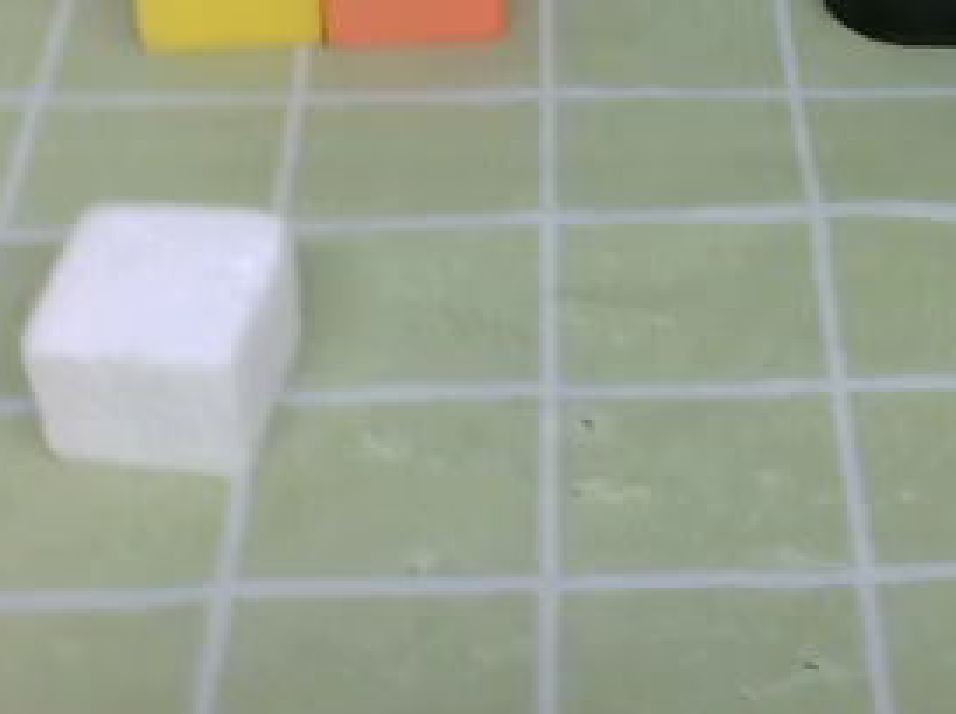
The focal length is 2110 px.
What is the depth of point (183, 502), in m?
0.305
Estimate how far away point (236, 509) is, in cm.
30.3
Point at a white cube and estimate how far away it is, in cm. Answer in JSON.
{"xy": [166, 323], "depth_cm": 29.6}
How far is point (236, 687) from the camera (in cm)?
28.0
